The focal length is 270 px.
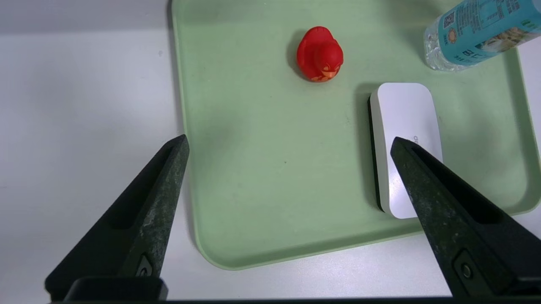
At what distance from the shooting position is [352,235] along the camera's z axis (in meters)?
0.26

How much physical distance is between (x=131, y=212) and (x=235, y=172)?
168mm

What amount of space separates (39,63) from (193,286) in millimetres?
231

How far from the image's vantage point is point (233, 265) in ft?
0.78

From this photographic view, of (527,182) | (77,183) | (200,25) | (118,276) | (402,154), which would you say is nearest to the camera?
(118,276)

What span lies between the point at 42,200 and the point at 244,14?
242 millimetres

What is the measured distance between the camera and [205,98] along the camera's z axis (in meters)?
0.25

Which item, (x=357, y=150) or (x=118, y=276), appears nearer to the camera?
(x=118, y=276)

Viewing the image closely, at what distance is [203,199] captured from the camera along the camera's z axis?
241 mm

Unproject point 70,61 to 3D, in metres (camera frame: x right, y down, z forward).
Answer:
(-0.173, -0.080, 0.234)

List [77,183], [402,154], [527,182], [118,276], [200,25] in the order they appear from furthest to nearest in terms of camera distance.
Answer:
1. [527,182]
2. [200,25]
3. [77,183]
4. [402,154]
5. [118,276]

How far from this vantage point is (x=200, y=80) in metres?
0.25

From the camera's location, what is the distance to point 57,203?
220 millimetres

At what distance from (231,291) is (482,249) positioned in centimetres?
21.5

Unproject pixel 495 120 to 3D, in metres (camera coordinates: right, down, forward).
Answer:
(0.261, -0.039, 0.312)

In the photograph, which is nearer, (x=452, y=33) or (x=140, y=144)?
(x=140, y=144)

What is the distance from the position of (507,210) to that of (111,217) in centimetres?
38.6

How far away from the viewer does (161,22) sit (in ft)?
0.83

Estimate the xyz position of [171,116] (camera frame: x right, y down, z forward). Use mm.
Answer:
(-89, -33, 245)

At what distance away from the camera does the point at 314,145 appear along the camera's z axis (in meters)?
0.27

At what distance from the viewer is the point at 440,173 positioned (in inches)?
3.69

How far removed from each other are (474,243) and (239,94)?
219 mm

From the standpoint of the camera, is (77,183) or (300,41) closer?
(77,183)
